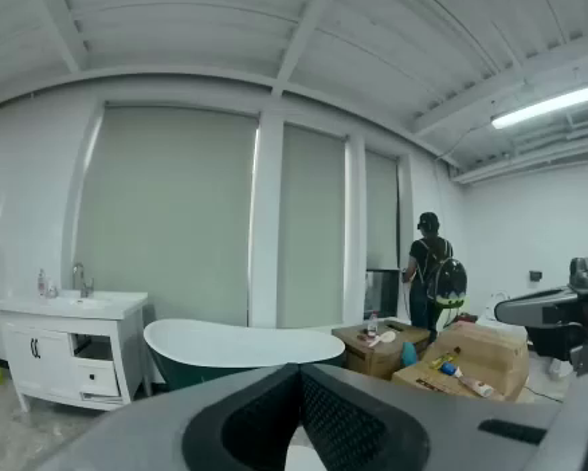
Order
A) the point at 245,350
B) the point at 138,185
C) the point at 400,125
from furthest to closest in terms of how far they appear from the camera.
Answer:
the point at 400,125 → the point at 138,185 → the point at 245,350

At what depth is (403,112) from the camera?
7.232 feet

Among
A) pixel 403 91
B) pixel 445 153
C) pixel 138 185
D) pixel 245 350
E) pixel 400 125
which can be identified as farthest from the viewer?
pixel 445 153

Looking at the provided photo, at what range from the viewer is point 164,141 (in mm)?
1649

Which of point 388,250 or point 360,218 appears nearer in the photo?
point 360,218

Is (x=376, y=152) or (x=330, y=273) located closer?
(x=330, y=273)

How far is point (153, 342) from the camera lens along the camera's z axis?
2.763ft

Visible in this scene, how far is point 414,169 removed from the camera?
96.88 inches

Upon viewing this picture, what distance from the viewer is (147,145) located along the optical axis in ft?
5.207

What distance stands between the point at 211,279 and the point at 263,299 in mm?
483

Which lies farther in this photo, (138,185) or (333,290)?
(333,290)

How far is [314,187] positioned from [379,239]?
1.005 metres

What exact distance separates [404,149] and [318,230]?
1693 millimetres

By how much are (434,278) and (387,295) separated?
3.521 ft

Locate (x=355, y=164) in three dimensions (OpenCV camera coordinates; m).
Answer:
(0.664, -0.796, 2.165)

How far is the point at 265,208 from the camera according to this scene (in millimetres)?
1755

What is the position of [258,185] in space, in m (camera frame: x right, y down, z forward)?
(-0.311, -0.440, 1.772)

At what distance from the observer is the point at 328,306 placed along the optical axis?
1.972 metres

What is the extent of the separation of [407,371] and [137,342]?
1.851m

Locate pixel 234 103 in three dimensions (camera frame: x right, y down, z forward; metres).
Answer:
(-0.583, -1.311, 1.834)

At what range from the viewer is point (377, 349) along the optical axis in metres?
1.114

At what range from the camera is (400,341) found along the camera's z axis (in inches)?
48.55

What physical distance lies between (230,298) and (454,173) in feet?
12.129
